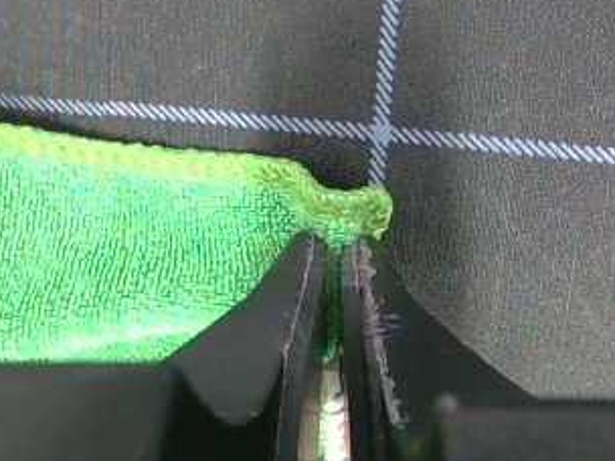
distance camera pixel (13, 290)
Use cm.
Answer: roughly 15.9 centimetres
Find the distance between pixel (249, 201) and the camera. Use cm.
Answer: roughly 14.9 centimetres
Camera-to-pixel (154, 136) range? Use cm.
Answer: roughly 15.6 centimetres
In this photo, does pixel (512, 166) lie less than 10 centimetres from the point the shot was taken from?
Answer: no
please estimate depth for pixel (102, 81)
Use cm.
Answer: roughly 15.5 centimetres
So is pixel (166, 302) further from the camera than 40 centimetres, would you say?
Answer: no
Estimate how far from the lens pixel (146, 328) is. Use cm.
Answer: roughly 15.6 centimetres
